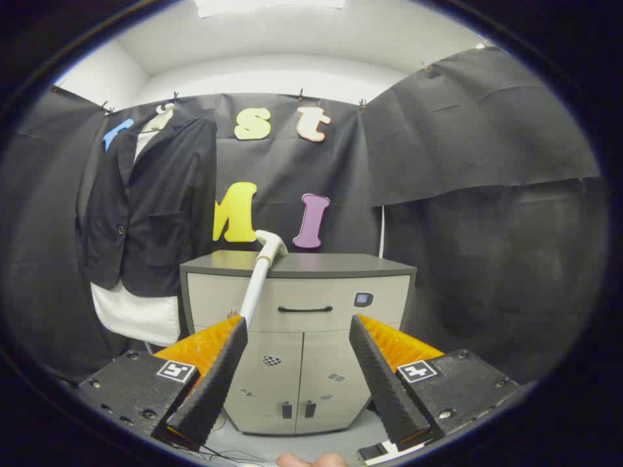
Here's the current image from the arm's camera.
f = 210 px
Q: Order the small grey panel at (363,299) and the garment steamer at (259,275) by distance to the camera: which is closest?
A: The garment steamer.
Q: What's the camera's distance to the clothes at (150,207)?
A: 43.1 cm.
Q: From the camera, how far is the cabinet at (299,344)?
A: 42.2 cm.
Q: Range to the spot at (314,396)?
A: 44.6 cm.
